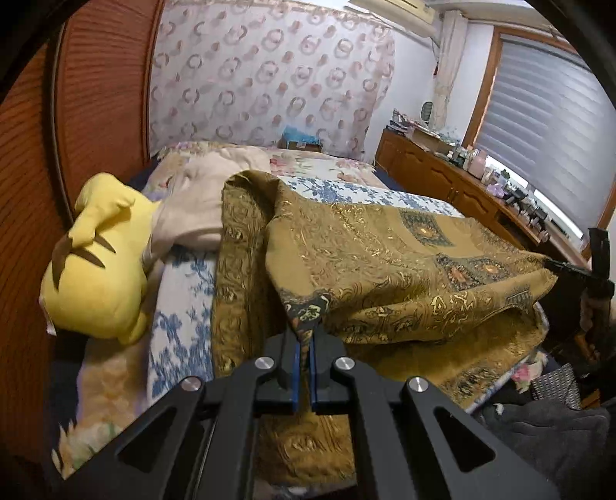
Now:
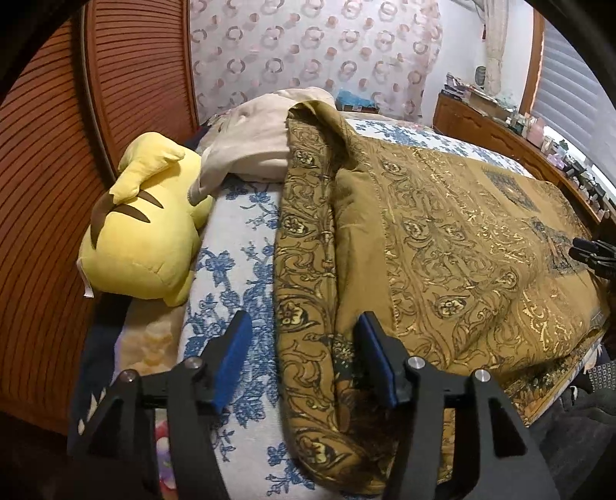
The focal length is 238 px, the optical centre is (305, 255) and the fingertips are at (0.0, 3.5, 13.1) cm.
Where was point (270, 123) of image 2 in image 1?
[209, 193]
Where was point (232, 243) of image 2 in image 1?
[179, 307]
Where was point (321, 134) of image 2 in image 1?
[253, 200]
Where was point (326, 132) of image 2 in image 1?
[258, 195]
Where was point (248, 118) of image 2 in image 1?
[191, 183]
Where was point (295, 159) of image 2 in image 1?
[227, 235]
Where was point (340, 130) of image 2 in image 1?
[270, 195]
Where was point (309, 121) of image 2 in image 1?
[243, 186]
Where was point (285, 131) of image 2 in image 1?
[221, 204]
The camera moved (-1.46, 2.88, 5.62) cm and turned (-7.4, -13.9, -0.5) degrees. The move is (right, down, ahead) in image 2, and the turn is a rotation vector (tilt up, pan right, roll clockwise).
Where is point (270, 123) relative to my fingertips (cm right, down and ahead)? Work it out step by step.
Same point in image 1: (209, 193)
Lens distortion: too large to triangulate
Estimated depth ~ 23.3 cm
Right of the camera ~ -4.0 cm
Down from the camera ~ -14.7 cm
Offset = (right, down, depth) - fingertips = (-4.0, -14.7, 23.3) - (0.0, 3.5, 13.1) = (-4.0, -18.2, 10.2) cm
Between the fingers? no
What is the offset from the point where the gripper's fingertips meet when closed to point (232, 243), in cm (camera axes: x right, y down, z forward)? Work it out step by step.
Same point in image 1: (179, 307)
Lens distortion: too large to triangulate
Estimated depth ~ 16.2 cm
Right of the camera ~ -5.2 cm
Down from the camera ~ -0.8 cm
Offset = (right, down, depth) - fingertips = (-5.2, -0.8, 16.2) - (0.0, 3.5, 13.1) = (-5.2, -4.3, 3.1) cm
Between the fingers? no
